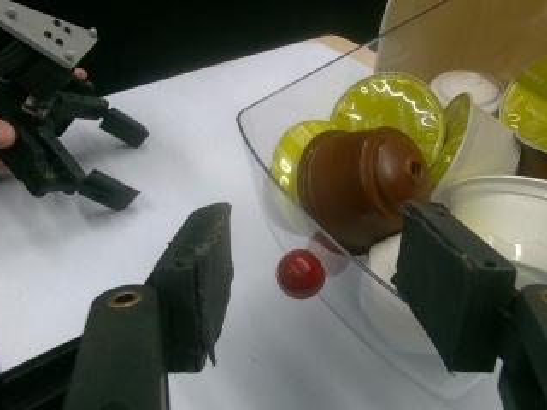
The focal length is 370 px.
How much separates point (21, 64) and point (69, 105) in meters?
0.061

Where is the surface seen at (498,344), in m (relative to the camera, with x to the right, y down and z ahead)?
(0.043, 0.027, 0.069)

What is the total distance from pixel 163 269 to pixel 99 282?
0.700ft

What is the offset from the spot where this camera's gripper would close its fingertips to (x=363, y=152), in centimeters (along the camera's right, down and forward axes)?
(1.9, -2.4, 1.1)

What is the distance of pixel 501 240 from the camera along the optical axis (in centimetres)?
12.3

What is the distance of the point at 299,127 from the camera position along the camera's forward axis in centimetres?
15.1

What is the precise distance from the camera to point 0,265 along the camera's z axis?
262 millimetres

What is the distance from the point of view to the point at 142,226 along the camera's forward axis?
11.62 inches

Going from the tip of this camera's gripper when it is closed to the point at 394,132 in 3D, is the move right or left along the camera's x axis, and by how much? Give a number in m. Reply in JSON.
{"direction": "right", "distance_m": 0.025}

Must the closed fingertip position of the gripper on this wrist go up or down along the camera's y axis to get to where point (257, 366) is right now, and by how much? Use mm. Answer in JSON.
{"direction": "down", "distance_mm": 89}

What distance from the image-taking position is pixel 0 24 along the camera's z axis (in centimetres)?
23.0

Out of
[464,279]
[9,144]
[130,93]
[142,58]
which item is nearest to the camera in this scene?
[464,279]

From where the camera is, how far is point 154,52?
24.68 inches

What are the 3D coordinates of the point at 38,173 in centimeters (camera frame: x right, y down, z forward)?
(-15.7, -2.1, 25.1)

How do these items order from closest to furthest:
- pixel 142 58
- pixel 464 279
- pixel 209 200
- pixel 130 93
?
pixel 464 279
pixel 209 200
pixel 130 93
pixel 142 58

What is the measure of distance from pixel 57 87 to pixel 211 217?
0.769 ft

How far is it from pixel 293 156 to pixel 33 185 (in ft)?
0.665

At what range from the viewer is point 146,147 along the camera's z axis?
1.206ft

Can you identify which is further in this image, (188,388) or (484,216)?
(188,388)

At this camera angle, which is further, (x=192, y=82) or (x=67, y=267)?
(x=192, y=82)

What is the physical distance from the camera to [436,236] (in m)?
0.080

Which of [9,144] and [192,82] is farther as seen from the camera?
[192,82]

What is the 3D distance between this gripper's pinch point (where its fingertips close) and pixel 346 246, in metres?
0.020

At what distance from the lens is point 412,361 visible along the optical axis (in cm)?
12.1

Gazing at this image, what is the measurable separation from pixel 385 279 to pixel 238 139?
0.304 m

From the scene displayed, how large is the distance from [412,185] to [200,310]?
0.226 ft

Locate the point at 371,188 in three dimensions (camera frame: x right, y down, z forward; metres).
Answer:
(0.031, -0.005, 0.116)
